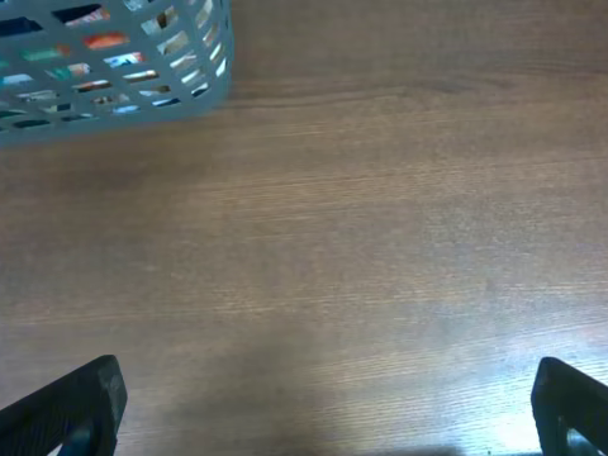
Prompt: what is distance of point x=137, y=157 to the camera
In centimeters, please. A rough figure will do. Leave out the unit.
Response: 38

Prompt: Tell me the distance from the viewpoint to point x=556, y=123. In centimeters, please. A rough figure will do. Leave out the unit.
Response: 35

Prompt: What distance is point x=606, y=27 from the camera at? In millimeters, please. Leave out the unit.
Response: 365

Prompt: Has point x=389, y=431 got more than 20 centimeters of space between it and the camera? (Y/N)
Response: Y

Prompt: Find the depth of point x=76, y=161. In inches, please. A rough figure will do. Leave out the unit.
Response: 15

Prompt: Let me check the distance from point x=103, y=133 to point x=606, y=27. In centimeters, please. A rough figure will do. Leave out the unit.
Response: 48

